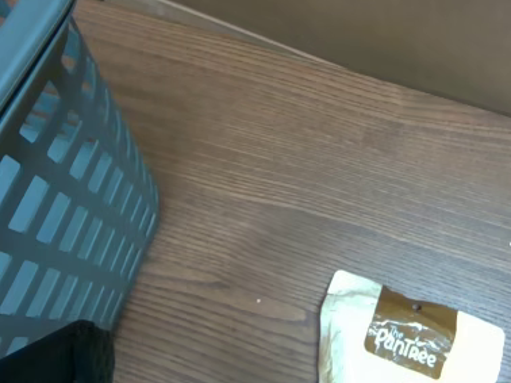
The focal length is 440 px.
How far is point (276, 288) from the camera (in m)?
0.397
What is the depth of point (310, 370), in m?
0.373
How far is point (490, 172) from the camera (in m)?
0.441
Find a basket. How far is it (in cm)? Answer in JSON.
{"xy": [20, 190], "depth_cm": 18.7}
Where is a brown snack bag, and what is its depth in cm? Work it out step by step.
Position in the image: (411, 353)
Edge pixels: (319, 351), (497, 377)
Span in the image = √((497 − 319)² + (377 − 351)²) = 180 px
True span ≈ 14.9 cm
Depth = focal length × true span ÷ span in the image = 440 × 14.9 ÷ 180 = 36.4 cm
